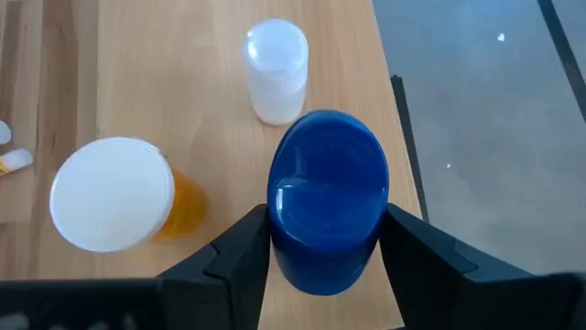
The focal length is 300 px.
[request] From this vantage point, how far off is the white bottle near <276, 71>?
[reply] The camera sees the white bottle near <276, 71> at a depth of 135 millimetres.
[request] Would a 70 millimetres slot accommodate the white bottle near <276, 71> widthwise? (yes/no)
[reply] yes
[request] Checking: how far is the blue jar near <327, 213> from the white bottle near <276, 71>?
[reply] Taking depth into account, the blue jar and the white bottle near <276, 71> are 75 millimetres apart.
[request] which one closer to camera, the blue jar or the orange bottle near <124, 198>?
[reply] Looking at the blue jar and the orange bottle near <124, 198>, the camera sits closer to the blue jar.
